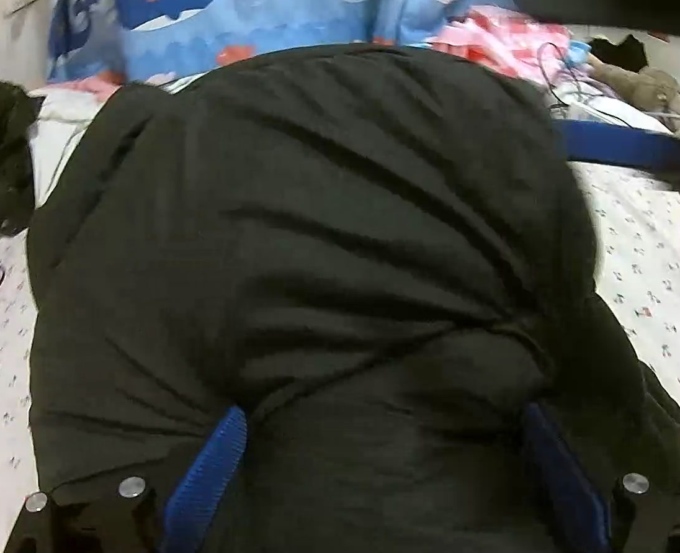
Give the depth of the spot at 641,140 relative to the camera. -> About 14.4 cm.
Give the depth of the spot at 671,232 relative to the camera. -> About 35.6 cm.
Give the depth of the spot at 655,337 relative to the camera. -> About 25.2 cm.
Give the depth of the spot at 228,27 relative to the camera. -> About 78.6 cm.
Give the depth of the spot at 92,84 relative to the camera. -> About 71.2 cm.
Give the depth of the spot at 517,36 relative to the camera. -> About 80.5 cm.
